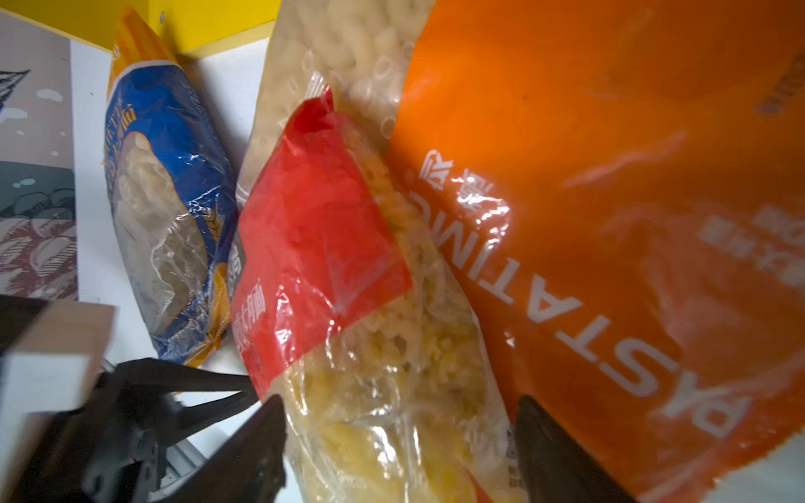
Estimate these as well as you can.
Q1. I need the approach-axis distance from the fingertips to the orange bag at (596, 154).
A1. 0.020 m or so.

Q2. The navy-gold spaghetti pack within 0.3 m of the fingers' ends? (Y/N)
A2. Y.

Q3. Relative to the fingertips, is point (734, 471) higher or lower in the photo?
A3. Point (734, 471) is lower in the photo.

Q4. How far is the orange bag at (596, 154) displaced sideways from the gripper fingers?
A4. Roughly 0.056 m to the right for the orange bag at (596, 154).

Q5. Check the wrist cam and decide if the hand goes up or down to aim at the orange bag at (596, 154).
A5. Looks like up.

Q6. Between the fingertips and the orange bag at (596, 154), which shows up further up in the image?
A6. The orange bag at (596, 154) is further up in the image.

